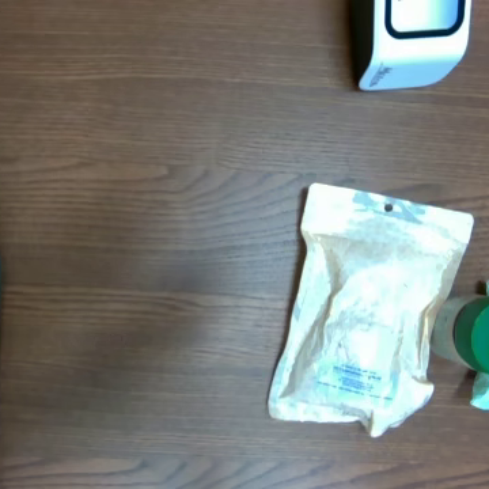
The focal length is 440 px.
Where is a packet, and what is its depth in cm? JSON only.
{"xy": [386, 243], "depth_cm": 41.9}
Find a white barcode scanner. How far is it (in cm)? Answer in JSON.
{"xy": [410, 33], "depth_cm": 38.5}
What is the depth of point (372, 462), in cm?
43.5
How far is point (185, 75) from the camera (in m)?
0.44
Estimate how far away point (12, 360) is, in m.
0.41
